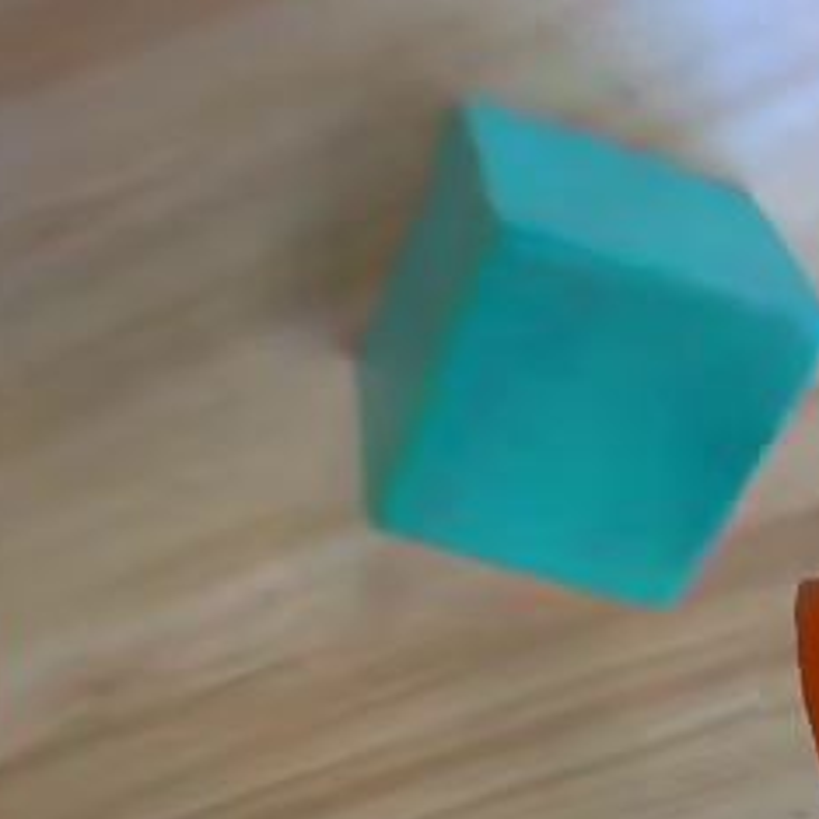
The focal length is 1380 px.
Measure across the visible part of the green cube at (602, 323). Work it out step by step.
True size: about 5.6 cm
Endpoints: (519, 573), (659, 154)
Size in pixels = sqrt((659 - 519)^2 + (573 - 154)^2) = 442 px
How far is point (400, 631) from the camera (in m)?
0.221
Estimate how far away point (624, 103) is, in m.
0.172
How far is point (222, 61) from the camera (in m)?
0.170
